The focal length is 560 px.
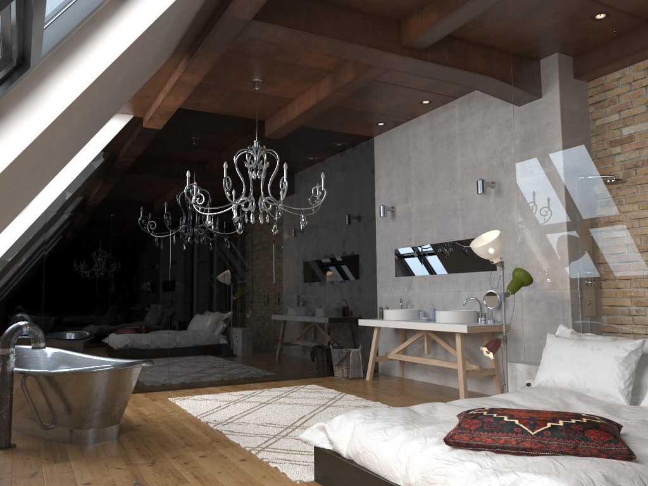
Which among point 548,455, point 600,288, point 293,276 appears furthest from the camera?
point 293,276

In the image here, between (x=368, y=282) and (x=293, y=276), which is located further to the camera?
(x=368, y=282)

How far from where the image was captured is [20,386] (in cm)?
434

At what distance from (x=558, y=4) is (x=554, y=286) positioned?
2.27 metres

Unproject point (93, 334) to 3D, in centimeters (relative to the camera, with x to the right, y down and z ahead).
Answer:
(-252, 100, 613)

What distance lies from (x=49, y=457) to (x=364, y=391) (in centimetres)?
341

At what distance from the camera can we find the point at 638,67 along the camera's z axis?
13.1ft

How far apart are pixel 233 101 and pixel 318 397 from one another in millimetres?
3514

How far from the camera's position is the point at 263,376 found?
7.02 meters

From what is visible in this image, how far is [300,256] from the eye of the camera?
741 centimetres

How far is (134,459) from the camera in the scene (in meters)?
3.69

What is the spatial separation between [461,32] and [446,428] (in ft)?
11.8

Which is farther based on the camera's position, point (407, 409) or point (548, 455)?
point (407, 409)

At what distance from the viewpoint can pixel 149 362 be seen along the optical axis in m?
4.20

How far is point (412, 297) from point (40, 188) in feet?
15.0

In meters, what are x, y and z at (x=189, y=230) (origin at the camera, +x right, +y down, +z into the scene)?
(-1.62, -0.16, 6.74)

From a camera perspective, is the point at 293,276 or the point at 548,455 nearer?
the point at 548,455

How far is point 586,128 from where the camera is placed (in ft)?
14.3

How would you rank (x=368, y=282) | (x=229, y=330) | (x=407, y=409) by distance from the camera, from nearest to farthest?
(x=407, y=409), (x=229, y=330), (x=368, y=282)

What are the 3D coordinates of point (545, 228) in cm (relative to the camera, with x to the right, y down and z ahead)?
(184, -12, 465)

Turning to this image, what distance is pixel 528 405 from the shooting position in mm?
3399

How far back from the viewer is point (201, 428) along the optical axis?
180 inches

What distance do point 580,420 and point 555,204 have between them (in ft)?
8.47
